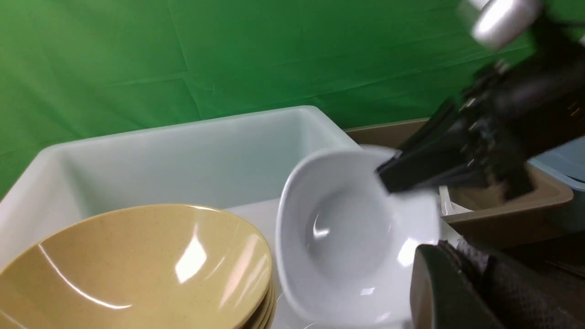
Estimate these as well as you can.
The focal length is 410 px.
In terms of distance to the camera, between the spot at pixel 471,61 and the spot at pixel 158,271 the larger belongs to the spot at pixel 471,61.
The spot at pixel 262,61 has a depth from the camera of 637 mm.
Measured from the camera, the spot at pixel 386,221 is 341 mm away.
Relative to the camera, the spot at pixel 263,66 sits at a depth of 641 mm.
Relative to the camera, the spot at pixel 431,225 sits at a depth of 317 mm.
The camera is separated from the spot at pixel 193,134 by 620 mm.
